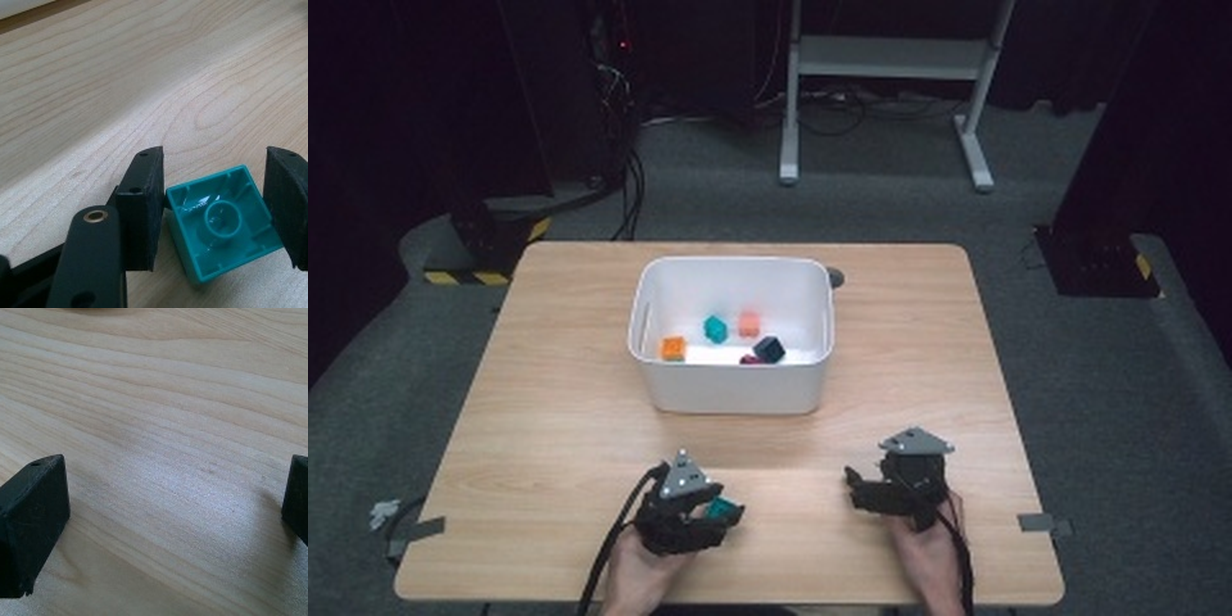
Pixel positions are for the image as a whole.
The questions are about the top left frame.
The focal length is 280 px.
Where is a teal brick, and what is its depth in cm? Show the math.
Location: (225, 221)
Opposite edges: (201, 179), (236, 266)
Apparent size = √((236 - 201)² + (266 - 179)²) = 94 px
Actual size ≈ 2.7 cm
Depth = focal length × actual size / apparent size = 280 × 2.7 / 94 = 8.0 cm
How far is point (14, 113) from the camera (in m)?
0.125
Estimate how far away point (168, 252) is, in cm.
10.7
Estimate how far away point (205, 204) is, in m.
0.088
